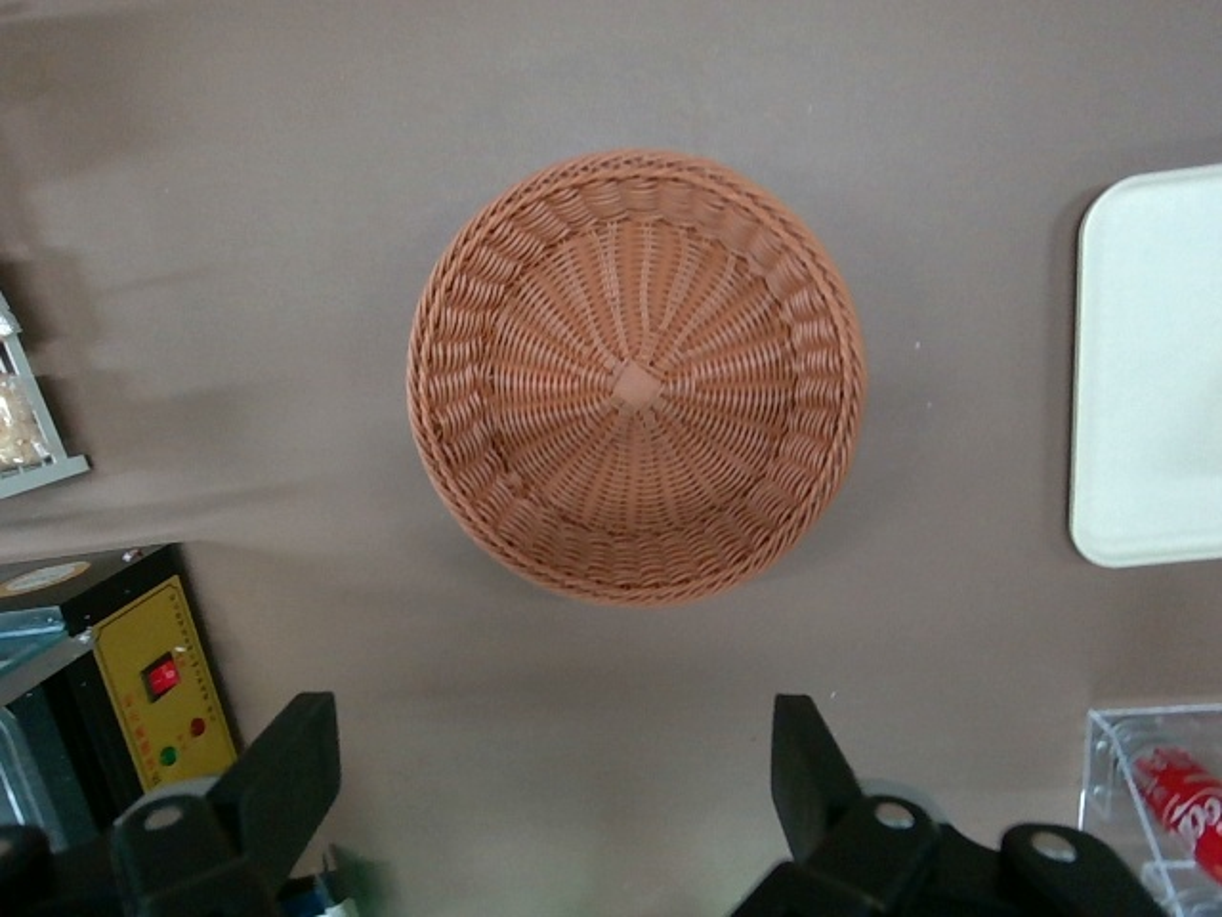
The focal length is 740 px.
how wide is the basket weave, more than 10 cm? yes
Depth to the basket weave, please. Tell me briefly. Depth: 51.6 cm.
